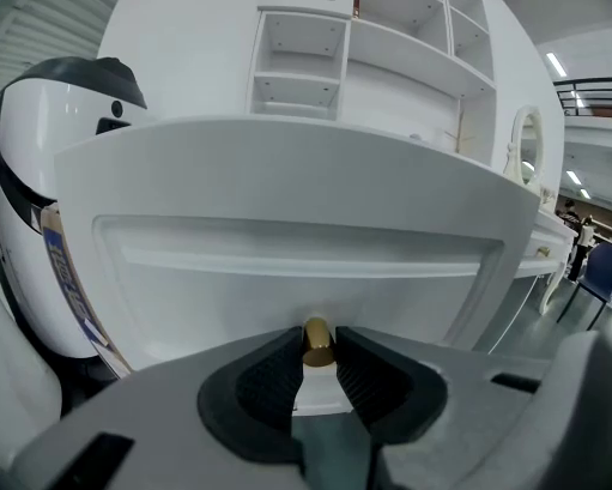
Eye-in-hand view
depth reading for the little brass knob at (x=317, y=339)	11 centimeters
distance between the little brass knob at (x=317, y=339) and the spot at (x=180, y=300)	10 centimeters
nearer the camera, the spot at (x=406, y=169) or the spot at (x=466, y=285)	the spot at (x=406, y=169)
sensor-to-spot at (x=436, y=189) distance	10 centimeters
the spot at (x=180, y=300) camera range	12 centimeters
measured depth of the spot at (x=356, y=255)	12 centimeters
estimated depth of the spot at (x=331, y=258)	12 centimeters
